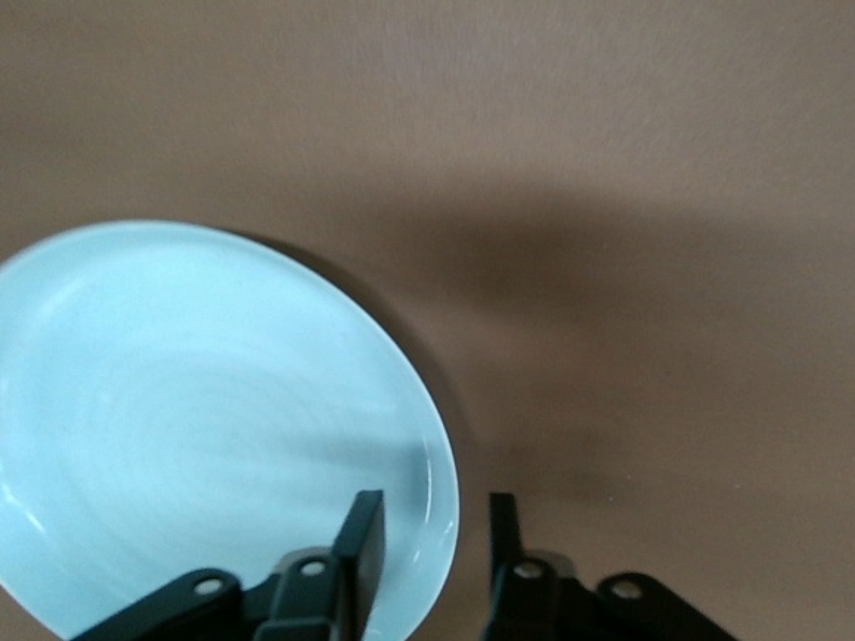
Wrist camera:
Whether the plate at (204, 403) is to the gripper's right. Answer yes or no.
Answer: No.
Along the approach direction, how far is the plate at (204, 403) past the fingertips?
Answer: About 0.046 m.
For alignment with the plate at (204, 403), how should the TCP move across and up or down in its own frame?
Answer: Left 0.087 m, up 0.025 m.
